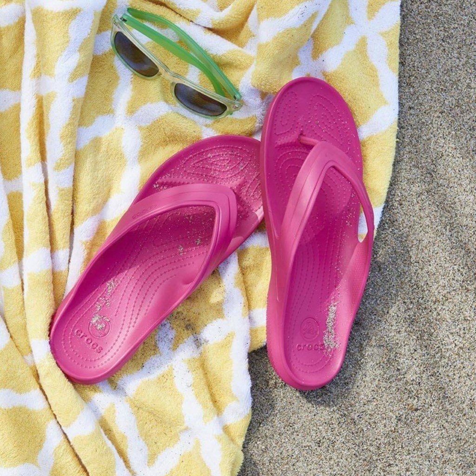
Operator: If I'm looking through this camera, how far away is the flip flop toe strap near (310, 195)?
Robot: 656 mm.
Operator: What's the range from the camera to the sunglasses temple arm near (192, 47)?
Robot: 669 mm.
Operator: Depth of the spot at (94, 6) from the viewer?
Robot: 661 mm.
Operator: dist the dark tinted lens near (198, 101) to the sunglasses near (158, 69)?
Robot: 43 mm.
Operator: Please determine how far apart the flip flop toe strap near (310, 195) and the sunglasses temple arm near (192, 47) are.
Robot: 157 mm.
Operator: The dark tinted lens near (198, 101) is how far from the camera?
Robot: 693 mm.
Operator: Could you estimate how far the sunglasses is from the camera?
Robot: 685 mm.
Operator: What distance separates the pink flip flop near (313, 230) from the camera?
Robot: 721 mm.
